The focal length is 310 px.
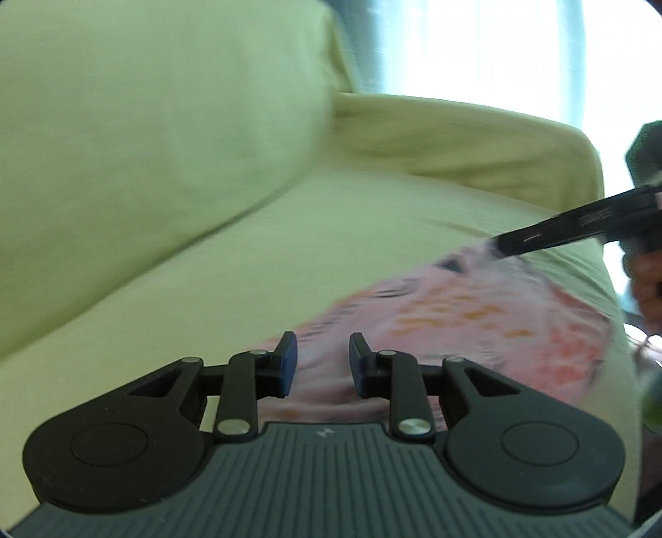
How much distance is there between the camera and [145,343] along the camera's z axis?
0.23m

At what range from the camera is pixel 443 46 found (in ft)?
1.73

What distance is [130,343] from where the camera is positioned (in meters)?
0.22

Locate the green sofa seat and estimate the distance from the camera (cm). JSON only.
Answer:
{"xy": [199, 315], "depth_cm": 25.5}

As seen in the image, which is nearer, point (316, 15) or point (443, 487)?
point (443, 487)

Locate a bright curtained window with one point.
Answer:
(476, 46)

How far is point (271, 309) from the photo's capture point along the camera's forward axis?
260 millimetres

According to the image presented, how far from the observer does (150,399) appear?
65 millimetres

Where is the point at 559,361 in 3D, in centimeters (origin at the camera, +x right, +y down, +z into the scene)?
(17.3, 6.6, 17.4)

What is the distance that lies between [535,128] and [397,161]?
0.919 feet

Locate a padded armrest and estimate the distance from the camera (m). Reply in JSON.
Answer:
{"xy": [476, 141], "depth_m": 0.467}

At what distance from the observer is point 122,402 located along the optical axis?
6.2cm

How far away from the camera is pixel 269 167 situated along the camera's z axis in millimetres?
443

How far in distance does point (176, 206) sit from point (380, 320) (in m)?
0.26

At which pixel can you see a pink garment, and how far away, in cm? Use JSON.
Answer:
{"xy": [476, 323], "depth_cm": 21.1}

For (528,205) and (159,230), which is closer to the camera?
(159,230)

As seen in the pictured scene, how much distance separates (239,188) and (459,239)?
0.30 m

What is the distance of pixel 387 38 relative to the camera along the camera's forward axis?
22.88 inches

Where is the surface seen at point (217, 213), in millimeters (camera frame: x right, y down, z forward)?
(-141, -77, 377)

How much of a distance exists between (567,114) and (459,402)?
0.67 meters

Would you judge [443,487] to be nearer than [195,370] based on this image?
Yes
